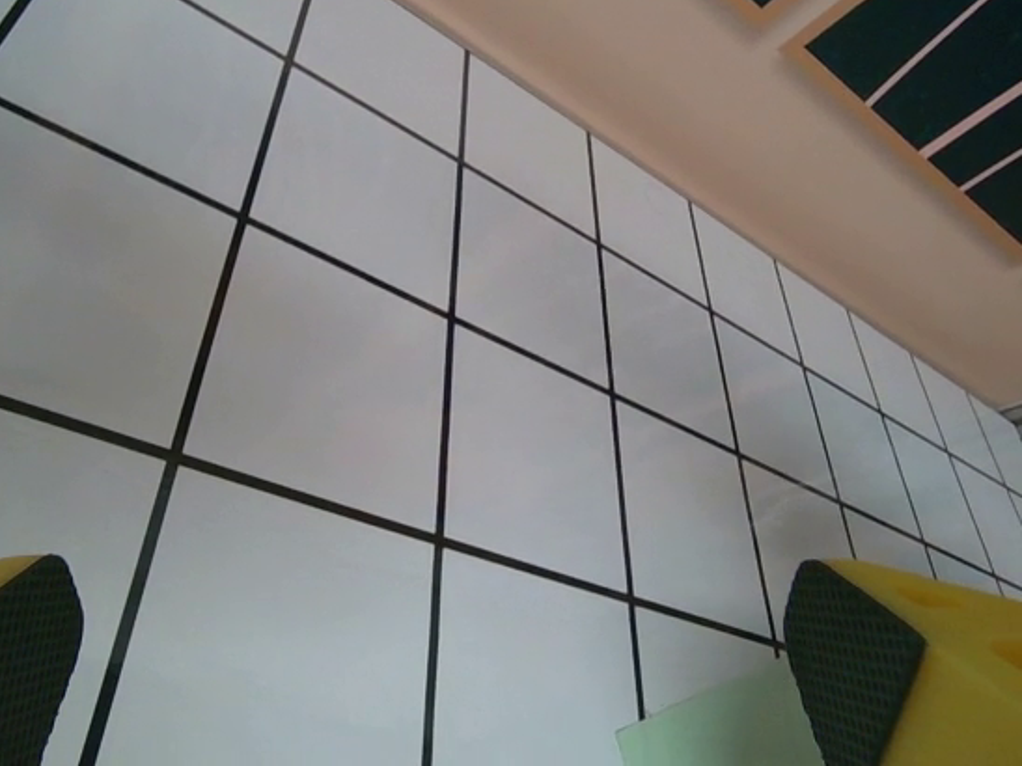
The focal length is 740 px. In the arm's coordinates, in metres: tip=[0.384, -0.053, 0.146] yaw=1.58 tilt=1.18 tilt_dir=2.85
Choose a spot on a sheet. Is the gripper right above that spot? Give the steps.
Sheet: pixel (724, 733)
Spot straight below the gripper: (113, 716)
Gap right in the picture ~ 0.248 m
Gap up in the picture ~ 0.013 m, after correcting for the viewing angle (in raw pixels, the point is below the landing spot)
Picture right, in the arm's axes = (cos(yaw), sin(yaw)) = (cos(1.58), sin(1.58)) = (-0.009, 1.000)
Picture up, in the arm's axes = (-sin(yaw), cos(yaw)) = (-1.000, -0.009)
Move = gap right * picture right + gap up * picture up = 0.248 * (-0.009, 1.000) + 0.013 * (-1.000, -0.009) = (-0.015, 0.248) m
Goal = tip + move = (0.384, -0.053) + (-0.015, 0.248) = (0.369, 0.195) m
Length of the move = sqrt((-0.015)**2 + 0.248**2) = 0.248 m
Lined up (within 0.02 m)? 0.248 >= 0.02, so no
